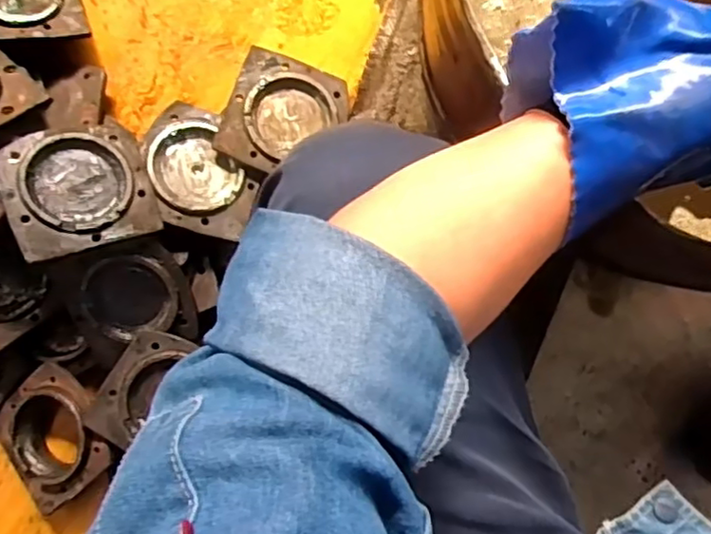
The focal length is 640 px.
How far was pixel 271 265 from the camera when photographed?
0.256 metres

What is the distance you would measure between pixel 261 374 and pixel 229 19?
80.9cm

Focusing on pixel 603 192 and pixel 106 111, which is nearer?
pixel 603 192

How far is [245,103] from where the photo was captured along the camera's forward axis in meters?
0.858

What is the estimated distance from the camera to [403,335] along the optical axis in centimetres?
25.2

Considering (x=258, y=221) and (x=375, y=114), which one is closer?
(x=258, y=221)

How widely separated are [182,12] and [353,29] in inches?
9.96

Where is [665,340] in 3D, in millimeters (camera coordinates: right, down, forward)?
(399, 95, 816)

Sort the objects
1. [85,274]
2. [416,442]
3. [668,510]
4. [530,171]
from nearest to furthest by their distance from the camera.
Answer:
[416,442] < [530,171] < [668,510] < [85,274]

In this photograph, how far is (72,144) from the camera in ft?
2.649

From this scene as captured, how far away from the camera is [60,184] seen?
804 millimetres

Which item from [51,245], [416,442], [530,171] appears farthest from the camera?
[51,245]

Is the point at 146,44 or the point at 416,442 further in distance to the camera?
the point at 146,44

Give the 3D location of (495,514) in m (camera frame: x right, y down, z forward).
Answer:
(0.079, 0.140, 0.357)

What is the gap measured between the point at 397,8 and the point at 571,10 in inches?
25.57

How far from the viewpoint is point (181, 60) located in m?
0.930

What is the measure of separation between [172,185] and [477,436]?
61.0 cm

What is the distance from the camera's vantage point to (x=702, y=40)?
0.976 feet

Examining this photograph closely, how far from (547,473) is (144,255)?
23.44 inches

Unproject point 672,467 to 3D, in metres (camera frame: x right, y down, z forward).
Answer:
(0.409, 0.259, 0.814)

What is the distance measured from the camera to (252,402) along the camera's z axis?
0.743 feet

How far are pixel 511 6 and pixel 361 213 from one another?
362 mm

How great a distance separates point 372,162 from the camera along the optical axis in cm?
33.7
